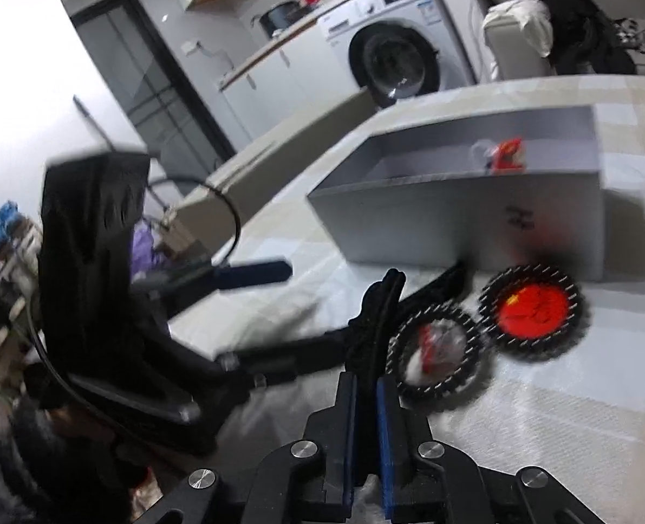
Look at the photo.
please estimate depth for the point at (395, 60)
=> It's 52.3 in away.
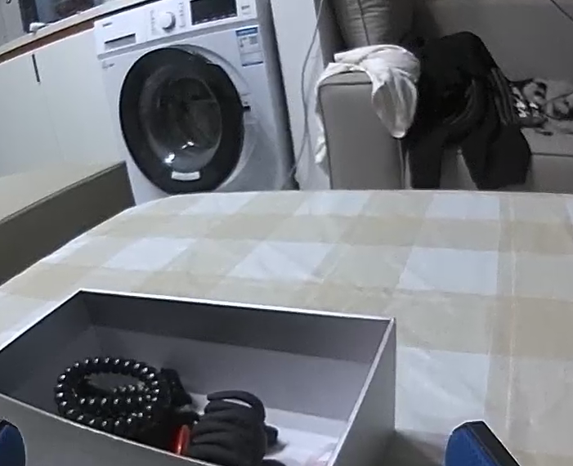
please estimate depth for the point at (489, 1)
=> It's 56.6 in away.
